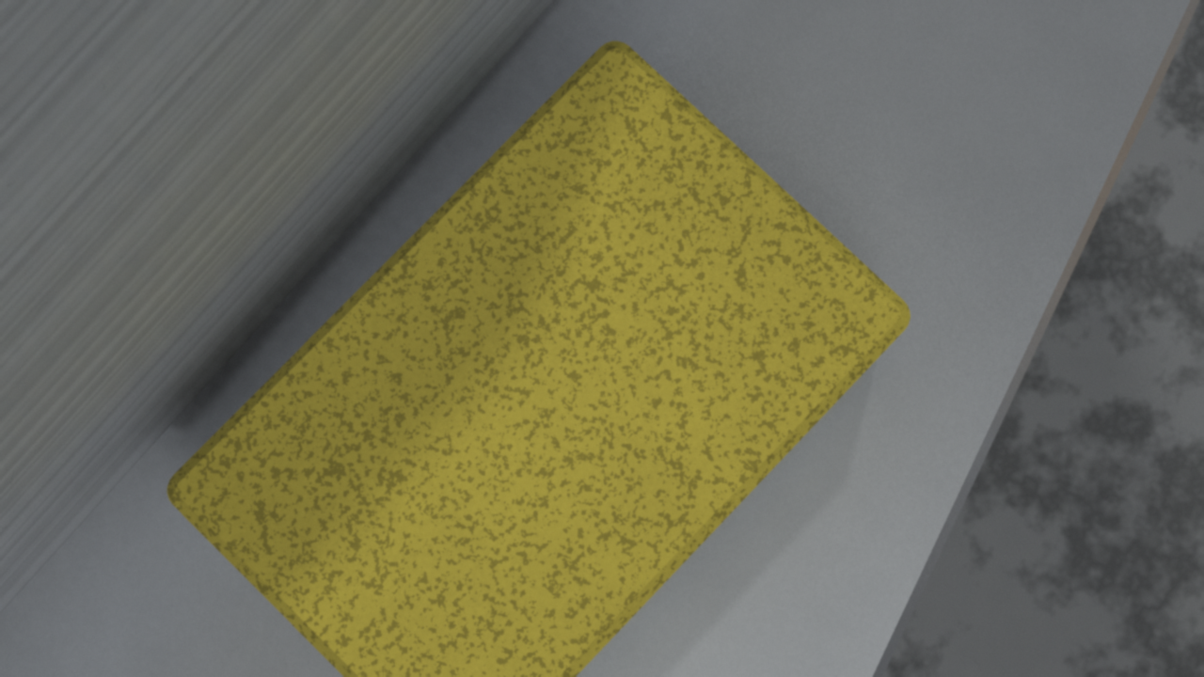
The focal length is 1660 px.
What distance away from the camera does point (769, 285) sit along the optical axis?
276mm

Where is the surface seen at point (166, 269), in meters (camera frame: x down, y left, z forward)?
(-0.010, 0.065, 0.246)

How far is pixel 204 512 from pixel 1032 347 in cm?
15.2

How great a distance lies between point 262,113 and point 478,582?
0.278 ft

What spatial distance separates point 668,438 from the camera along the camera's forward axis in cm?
27.3

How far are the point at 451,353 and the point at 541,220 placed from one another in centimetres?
2.7

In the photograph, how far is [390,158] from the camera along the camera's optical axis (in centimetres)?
30.1

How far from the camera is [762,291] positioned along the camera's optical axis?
10.88 inches

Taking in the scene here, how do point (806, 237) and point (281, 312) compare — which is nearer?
point (806, 237)

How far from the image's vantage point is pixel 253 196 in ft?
0.835

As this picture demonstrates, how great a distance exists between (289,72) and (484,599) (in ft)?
0.301

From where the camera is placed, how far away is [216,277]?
0.268m

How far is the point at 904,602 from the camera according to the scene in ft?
0.986

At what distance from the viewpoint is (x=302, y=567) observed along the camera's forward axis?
270mm

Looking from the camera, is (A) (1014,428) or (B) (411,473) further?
(A) (1014,428)

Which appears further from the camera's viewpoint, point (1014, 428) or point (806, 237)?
point (1014, 428)

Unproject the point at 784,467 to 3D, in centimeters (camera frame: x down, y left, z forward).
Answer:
(2.4, -3.4, 30.4)

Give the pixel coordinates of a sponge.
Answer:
(542, 394)
